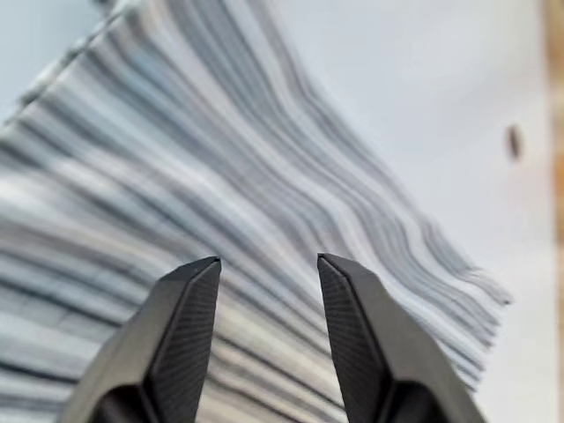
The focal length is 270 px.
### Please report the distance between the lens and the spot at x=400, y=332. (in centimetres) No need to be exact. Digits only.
6

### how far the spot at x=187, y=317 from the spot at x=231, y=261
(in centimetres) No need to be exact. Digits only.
7

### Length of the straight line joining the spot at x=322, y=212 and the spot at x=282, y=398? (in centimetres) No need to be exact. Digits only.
11

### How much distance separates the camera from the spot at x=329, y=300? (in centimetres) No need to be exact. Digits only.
9

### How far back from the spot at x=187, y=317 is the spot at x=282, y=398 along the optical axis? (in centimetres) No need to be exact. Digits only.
8

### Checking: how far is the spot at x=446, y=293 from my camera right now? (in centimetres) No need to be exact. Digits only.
23

